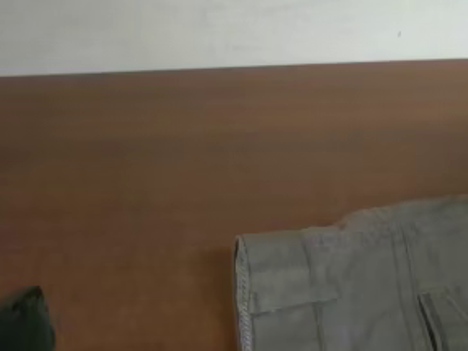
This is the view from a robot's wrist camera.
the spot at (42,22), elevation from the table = 6.2 cm
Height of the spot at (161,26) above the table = 5.2 cm
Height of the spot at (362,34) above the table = 3.4 cm
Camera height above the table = 25.7 cm
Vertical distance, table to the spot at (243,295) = 0.0 cm
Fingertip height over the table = 18.0 cm
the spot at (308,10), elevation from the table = 6.5 cm
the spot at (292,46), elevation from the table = 2.2 cm
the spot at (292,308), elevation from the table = 0.0 cm
